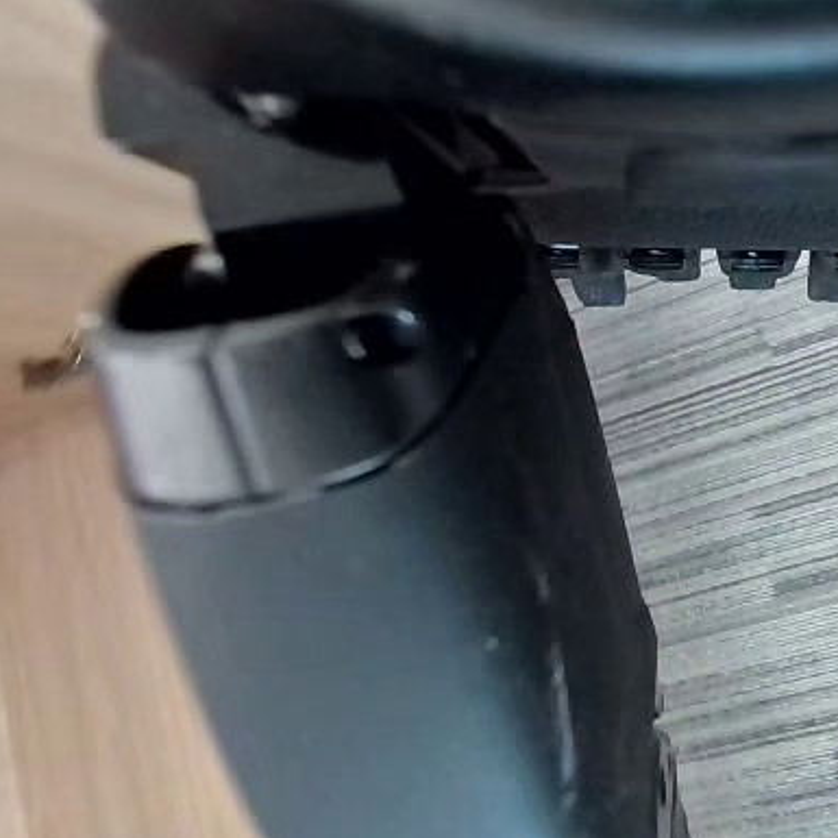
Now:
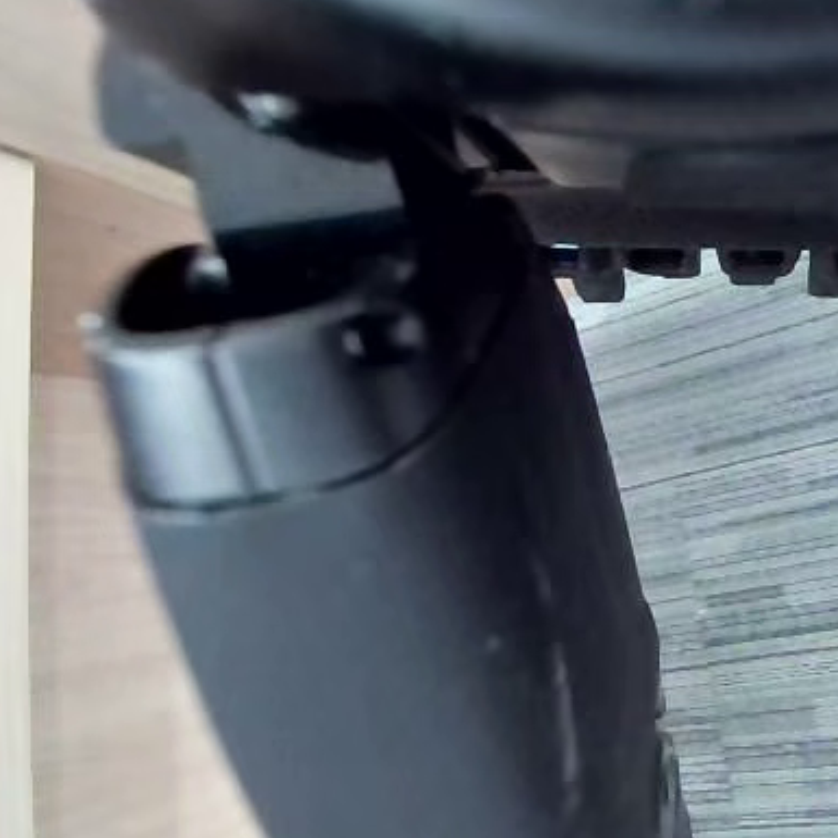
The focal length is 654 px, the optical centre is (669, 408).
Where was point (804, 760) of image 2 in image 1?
hidden
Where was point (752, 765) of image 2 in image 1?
hidden
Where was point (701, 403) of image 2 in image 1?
hidden
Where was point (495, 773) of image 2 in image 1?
moved
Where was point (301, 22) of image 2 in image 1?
on the gripper
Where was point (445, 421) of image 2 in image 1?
on the gripper
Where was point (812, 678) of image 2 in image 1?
hidden
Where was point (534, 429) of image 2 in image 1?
on the gripper
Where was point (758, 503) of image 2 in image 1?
hidden
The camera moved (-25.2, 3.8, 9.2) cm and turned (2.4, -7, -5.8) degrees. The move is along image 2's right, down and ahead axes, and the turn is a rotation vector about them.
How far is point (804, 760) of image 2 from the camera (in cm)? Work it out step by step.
Match in image 1: hidden, so can't triangulate
Depth by eye ≈ 55.7 cm
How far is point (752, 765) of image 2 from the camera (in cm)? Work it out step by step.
Match in image 1: hidden, so can't triangulate
Depth by eye ≈ 57.4 cm
